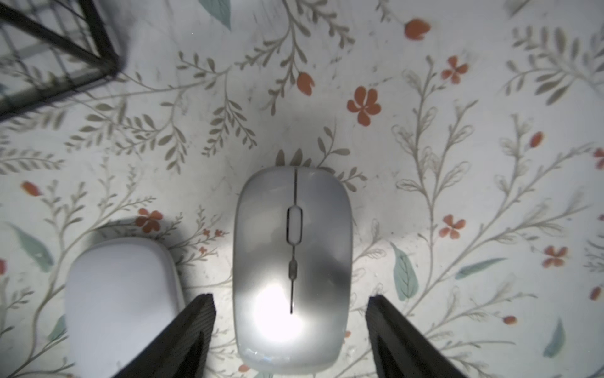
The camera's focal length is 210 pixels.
- Fingertips to the white mouse @ 124,301: how far?
(A) 8.3 centimeters
(B) 4.4 centimeters
- (A)
- How far do I shift left or right to line up with the grey mouse @ 292,244?
- left 0.1 centimeters
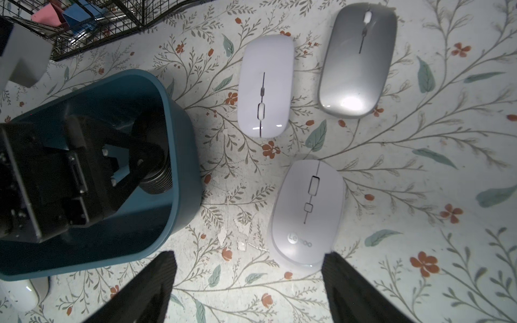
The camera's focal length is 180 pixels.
- Fingertips to the grey mouse @ 361,45: how far?
(A) 12.2 centimeters
(B) 7.6 centimeters
(C) 31.6 centimeters
(D) 19.6 centimeters
- (D)
- How far do I shift left or right to line up with the white mouse @ 268,59?
- right 1.6 centimeters
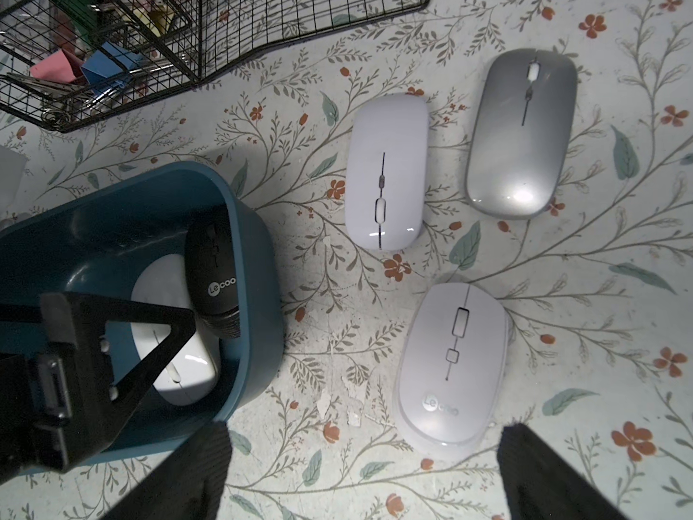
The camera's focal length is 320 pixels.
- Fingertips to the slim white mouse @ 453,360: how far?
(A) 10.5 centimeters
(B) 6.7 centimeters
- (A)
- How far do I shift left or right to line up with the black mouse @ 210,251?
(A) left 12.0 centimeters
(B) right 12.0 centimeters
- (A)
